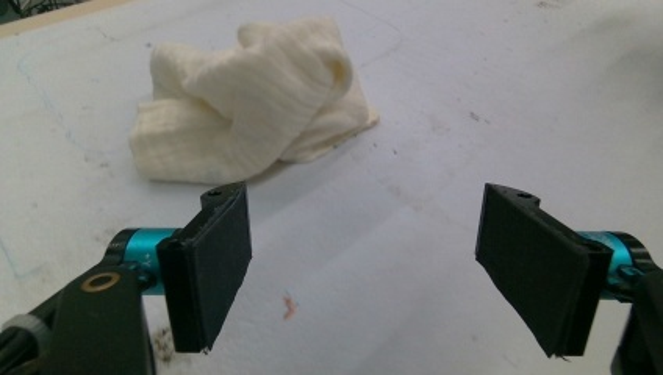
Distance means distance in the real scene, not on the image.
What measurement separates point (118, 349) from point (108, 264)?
0.102ft

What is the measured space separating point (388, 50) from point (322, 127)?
0.510 feet

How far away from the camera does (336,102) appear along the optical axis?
8.35 inches

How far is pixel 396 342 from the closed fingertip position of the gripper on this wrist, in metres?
0.075

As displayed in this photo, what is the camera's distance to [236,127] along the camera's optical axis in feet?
0.595

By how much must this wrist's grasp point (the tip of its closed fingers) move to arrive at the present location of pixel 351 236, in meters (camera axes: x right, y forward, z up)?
(0.001, 0.072, -0.021)

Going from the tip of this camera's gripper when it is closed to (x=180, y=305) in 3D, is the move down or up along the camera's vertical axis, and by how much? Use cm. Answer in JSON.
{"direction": "down", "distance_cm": 1.8}

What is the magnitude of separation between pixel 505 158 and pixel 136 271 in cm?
22.6

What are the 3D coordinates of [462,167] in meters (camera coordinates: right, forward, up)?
(0.086, 0.220, 0.012)

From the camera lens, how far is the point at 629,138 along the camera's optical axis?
246 millimetres

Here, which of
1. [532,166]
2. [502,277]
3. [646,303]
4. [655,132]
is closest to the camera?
[646,303]

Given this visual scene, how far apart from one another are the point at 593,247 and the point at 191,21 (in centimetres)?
37.3

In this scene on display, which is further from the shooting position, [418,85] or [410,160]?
[418,85]

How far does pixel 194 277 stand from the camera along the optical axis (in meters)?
0.068

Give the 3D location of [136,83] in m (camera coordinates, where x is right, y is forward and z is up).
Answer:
(-0.153, 0.267, 0.082)

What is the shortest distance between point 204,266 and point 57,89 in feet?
0.912

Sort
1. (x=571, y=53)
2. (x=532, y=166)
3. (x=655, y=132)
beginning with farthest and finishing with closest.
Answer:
(x=571, y=53), (x=655, y=132), (x=532, y=166)

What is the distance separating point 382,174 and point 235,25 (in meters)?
0.228

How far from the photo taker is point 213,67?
16.9cm

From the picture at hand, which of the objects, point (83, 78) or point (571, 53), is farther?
point (571, 53)

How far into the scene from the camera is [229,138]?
19.2cm

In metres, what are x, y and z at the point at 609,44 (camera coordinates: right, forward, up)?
(0.279, 0.336, 0.142)

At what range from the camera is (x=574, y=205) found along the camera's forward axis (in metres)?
0.204

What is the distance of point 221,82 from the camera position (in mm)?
170

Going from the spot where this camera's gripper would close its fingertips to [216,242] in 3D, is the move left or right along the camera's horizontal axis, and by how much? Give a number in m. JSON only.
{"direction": "left", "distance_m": 0.037}

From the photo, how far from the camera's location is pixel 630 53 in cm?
32.3

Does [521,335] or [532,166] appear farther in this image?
[532,166]
